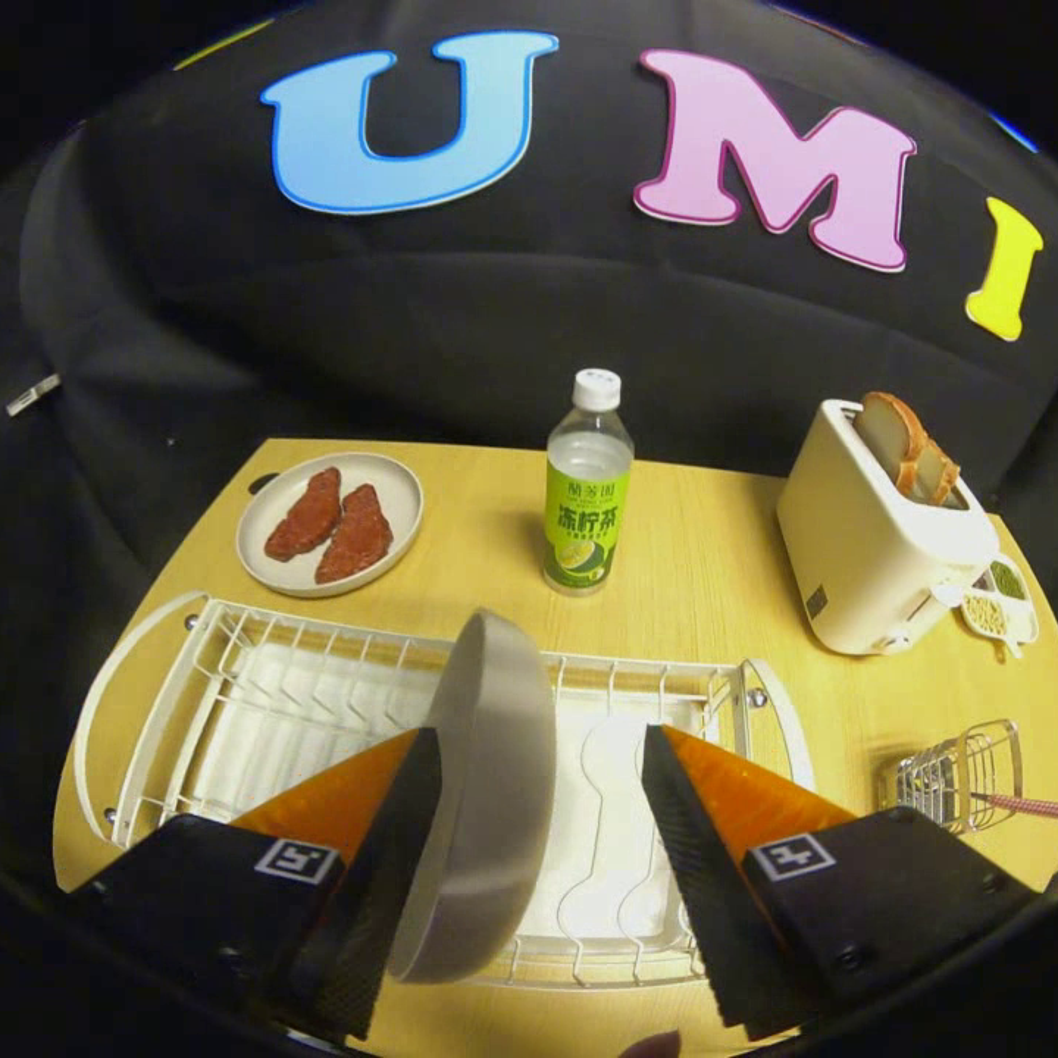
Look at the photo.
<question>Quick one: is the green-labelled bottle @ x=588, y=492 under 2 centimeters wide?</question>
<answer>nope</answer>
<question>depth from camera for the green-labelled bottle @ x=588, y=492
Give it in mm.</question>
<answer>318</answer>
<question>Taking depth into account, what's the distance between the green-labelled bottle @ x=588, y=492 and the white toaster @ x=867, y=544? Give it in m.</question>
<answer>0.217</answer>
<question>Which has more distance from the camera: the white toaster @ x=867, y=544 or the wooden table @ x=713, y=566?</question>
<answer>wooden table</answer>
